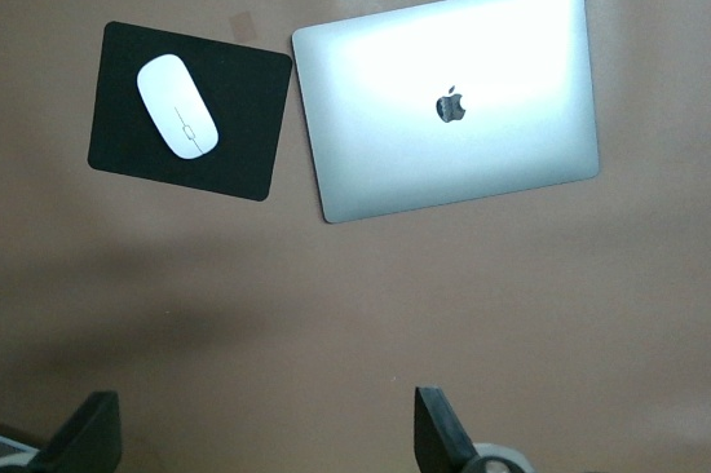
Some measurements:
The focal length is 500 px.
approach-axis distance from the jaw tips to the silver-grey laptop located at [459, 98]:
14.9 in
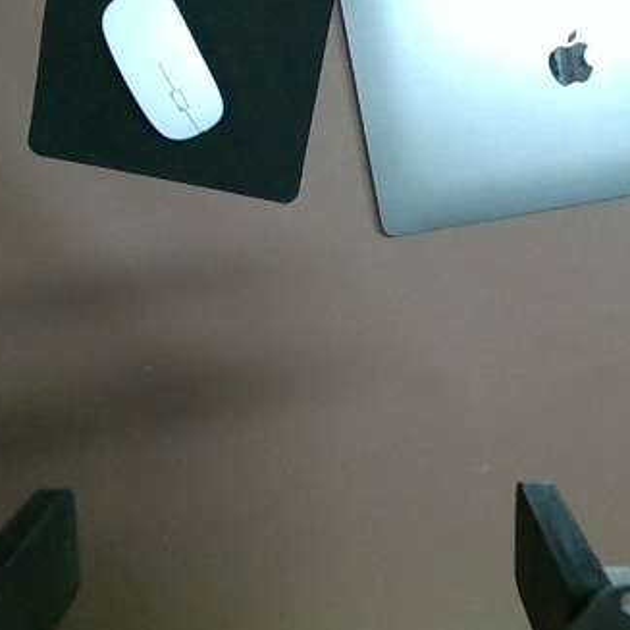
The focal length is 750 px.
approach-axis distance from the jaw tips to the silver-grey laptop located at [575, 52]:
14.9 in
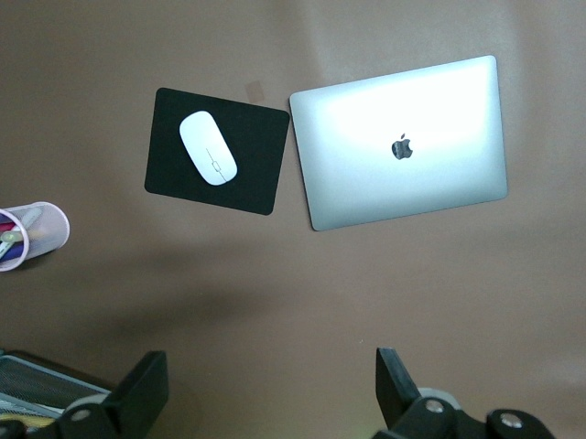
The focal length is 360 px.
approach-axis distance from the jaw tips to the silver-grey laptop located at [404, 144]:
14.9 in
